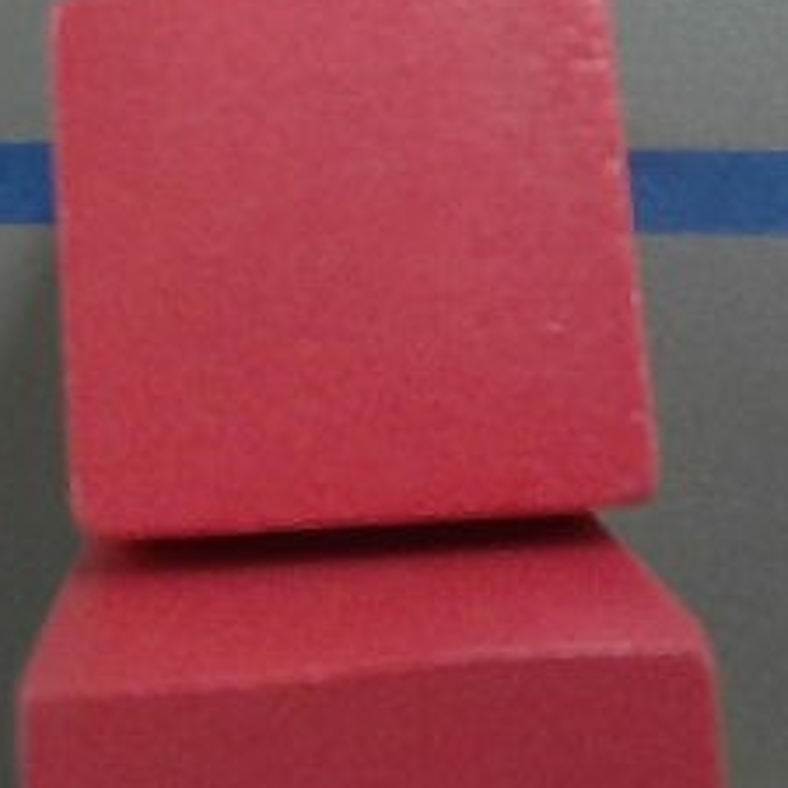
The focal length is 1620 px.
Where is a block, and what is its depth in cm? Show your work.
Position in the image: (351, 299)
Endpoints: (62, 268), (632, 234)
Size in the image = √((632 − 62)² + (268 − 234)²) = 571 px
Real size ≈ 5.1 cm
Depth = focal length × real size / size in the image = 1620 × 5.1 / 571 = 14.5 cm
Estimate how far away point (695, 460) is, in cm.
18.7
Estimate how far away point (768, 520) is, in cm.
18.5
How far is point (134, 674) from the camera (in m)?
0.122
